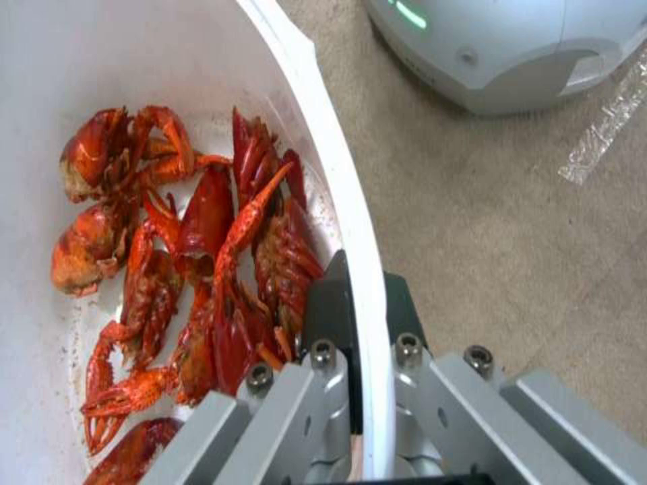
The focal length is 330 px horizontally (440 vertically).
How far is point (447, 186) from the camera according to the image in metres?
0.658

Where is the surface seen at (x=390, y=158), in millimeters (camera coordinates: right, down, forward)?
(141, -135, 695)

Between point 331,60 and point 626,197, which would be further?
point 331,60

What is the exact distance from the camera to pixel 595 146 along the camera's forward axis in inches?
23.39

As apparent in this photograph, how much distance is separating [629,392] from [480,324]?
0.246 metres

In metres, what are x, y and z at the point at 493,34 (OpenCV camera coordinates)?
(0.243, -0.226, 0.468)

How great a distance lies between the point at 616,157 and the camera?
1.918ft

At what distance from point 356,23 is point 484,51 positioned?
33.9cm

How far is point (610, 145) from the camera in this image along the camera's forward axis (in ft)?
1.929

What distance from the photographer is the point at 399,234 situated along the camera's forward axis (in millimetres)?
678

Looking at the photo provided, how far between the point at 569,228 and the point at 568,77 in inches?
8.15

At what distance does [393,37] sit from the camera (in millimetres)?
591

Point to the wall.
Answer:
(364,269)

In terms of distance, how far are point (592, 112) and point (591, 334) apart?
0.302m

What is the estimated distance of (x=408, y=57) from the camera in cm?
59.8

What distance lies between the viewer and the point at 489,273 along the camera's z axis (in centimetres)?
62.8
